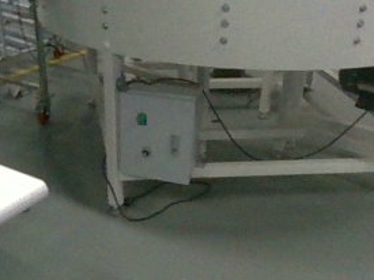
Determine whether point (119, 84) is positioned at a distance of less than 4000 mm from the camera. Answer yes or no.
Yes.

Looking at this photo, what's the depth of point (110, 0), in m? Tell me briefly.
The range from the camera to point (110, 0) is 1.688 m.

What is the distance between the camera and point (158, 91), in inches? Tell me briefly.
The camera sees point (158, 91) at a depth of 71.4 in.

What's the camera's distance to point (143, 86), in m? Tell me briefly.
The camera is separated from point (143, 86) by 1.844 m.

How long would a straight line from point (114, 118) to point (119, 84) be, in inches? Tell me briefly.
In the real scene, point (114, 118) and point (119, 84) are separated by 4.5 in, point to point.

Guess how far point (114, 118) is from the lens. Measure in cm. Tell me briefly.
Seen from the camera, point (114, 118) lies at a depth of 184.8 cm.

